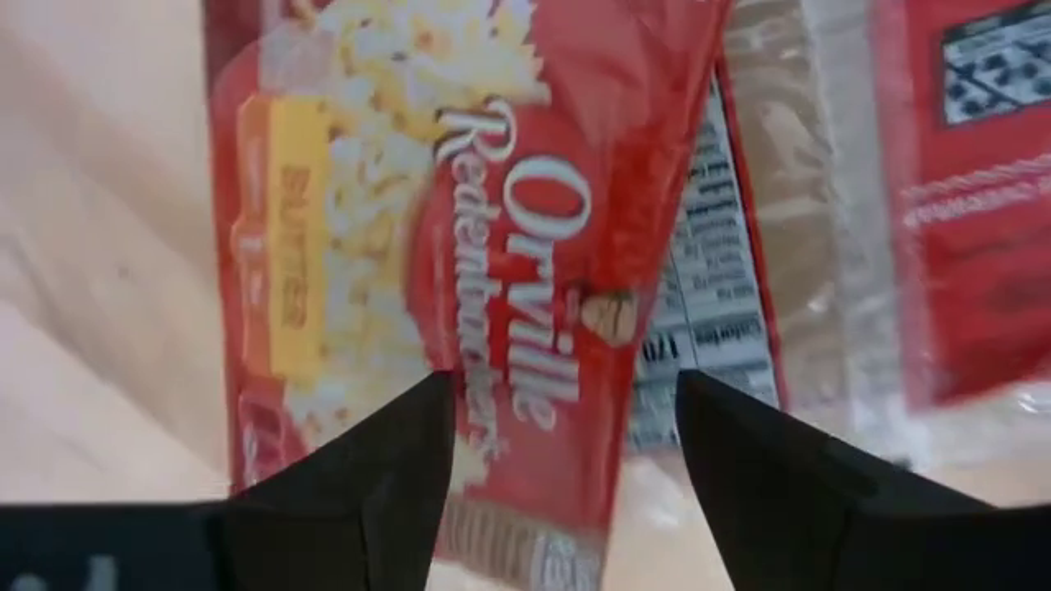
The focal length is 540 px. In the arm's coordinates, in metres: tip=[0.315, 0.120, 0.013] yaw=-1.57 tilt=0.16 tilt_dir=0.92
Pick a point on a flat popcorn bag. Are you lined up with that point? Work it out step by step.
Flat popcorn bag: pixel (542, 429)
Where the gripper would land: (574, 388)
Offset right in the picture ≈ -0.006 m
Offset up in the picture ≈ -0.007 m
Picture right, in the arm's axes = (cos(yaw), sin(yaw)) = (cos(-1.57), sin(-1.57)) = (0.001, -1.000)
Picture up, in the arm's axes = (-sin(yaw), cos(yaw)) = (1.000, 0.001)
Move = offset right × picture right + offset up × picture up = -0.006 × (0.001, -1.000) + (-0.007) × (1.000, 0.001) = (-0.007, 0.006) m
New position = tip + move = (0.315, 0.120) + (-0.007, 0.006) = (0.308, 0.126) m
Length of the move = √((-0.007)² + 0.006²) = 0.009 m
Lined up (within 0.02 m)? 0.009 < 0.02, so yes
